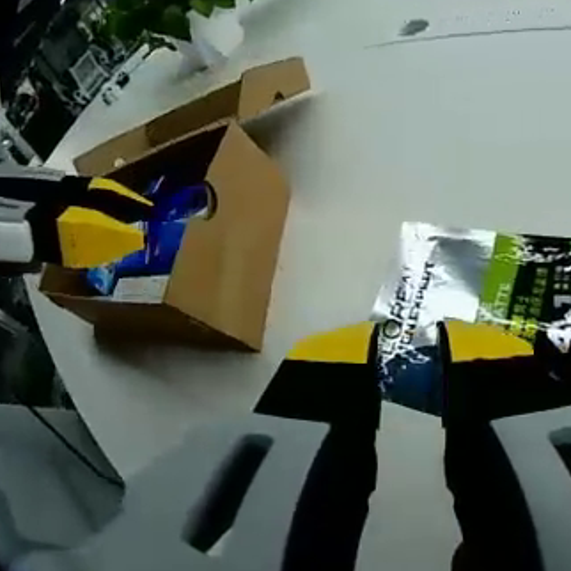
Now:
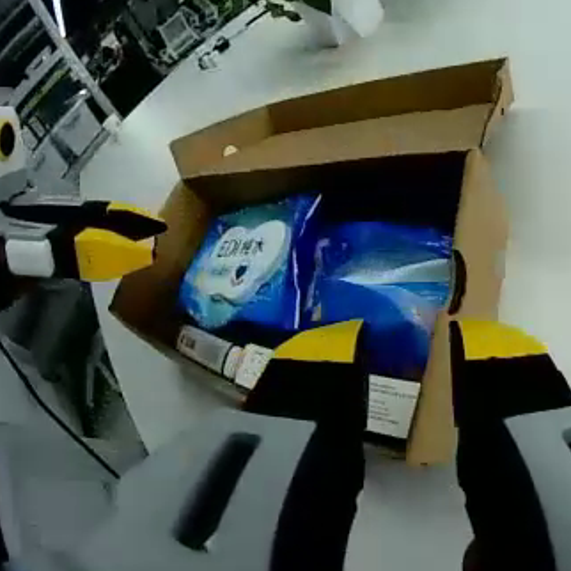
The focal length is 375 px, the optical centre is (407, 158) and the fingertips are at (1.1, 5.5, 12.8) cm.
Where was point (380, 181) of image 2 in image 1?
[193, 157]
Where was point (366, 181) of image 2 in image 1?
[186, 159]
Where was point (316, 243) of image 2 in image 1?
[169, 211]
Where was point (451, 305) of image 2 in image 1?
[202, 222]
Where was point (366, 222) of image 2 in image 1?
[190, 187]
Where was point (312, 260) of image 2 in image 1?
[160, 220]
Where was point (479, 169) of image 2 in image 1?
[234, 135]
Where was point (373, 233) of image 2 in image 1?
[193, 193]
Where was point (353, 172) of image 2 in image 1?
[177, 154]
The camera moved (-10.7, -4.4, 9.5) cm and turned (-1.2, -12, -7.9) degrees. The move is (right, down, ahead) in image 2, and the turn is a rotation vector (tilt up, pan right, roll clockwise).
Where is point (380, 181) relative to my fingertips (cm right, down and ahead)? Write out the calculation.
Match in image 1: (193, 157)
Lens distortion: too large to triangulate
Depth ~ 23.2 cm
Right of the camera = (x - centre x) * depth / focal length = (380 - 407) * 23.2 / 375 = -1.7 cm
Down from the camera = (y - centre y) * depth / focal length = (181 - 158) * 23.2 / 375 = 1.4 cm
From the fingertips = (right, down, depth) - fingertips = (-1.7, 1.4, 23.2) - (1.1, 5.5, 12.8) = (-2.8, -4.1, 10.4) cm
Between the fingers? no
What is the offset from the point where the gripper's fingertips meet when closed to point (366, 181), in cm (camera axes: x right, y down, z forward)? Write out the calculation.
Match in image 1: (186, 159)
Lens distortion: too large to triangulate
Depth ~ 23.6 cm
Right of the camera = (x - centre x) * depth / focal length = (366 - 407) * 23.6 / 375 = -2.6 cm
Down from the camera = (y - centre y) * depth / focal length = (181 - 158) * 23.6 / 375 = 1.4 cm
From the fingertips = (right, down, depth) - fingertips = (-2.6, 1.4, 23.6) - (1.1, 5.5, 12.8) = (-3.7, -4.1, 10.8) cm
Between the fingers? no
